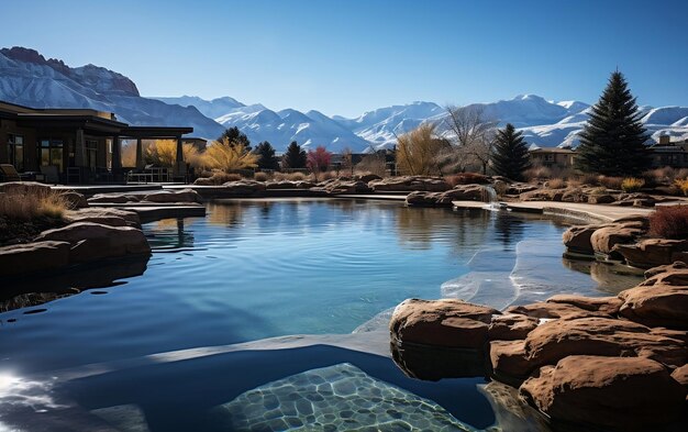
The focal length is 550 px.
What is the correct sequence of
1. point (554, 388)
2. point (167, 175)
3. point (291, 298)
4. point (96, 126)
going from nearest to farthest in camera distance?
point (554, 388), point (291, 298), point (96, 126), point (167, 175)

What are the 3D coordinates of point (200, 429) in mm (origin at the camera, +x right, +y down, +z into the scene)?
(-880, 1309, 3355)

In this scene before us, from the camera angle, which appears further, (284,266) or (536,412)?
(284,266)

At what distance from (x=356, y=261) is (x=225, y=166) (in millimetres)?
33126

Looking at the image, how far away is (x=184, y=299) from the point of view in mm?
6469

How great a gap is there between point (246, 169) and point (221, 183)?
9.41 metres

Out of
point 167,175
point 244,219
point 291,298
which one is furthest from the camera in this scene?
point 167,175

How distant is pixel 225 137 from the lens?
46.5 meters

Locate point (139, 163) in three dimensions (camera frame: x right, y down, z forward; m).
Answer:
(-13.50, -3.47, 36.00)

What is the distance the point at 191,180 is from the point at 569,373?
1283 inches

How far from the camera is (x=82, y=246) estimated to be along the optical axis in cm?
820

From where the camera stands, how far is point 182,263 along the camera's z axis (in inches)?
343

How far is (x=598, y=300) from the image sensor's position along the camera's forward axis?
17.0ft

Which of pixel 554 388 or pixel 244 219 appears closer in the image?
pixel 554 388

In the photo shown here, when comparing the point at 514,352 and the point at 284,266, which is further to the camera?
the point at 284,266

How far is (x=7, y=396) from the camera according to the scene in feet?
12.3

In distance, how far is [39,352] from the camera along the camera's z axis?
15.3ft

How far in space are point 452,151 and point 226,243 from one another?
3311 cm

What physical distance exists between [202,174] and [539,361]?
35.1 meters

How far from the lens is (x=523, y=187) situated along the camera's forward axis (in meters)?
26.9

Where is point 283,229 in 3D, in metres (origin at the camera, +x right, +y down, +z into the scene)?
(-1.51, 0.33, 13.51)

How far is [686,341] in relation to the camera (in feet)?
13.0

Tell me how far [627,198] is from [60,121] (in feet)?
76.1
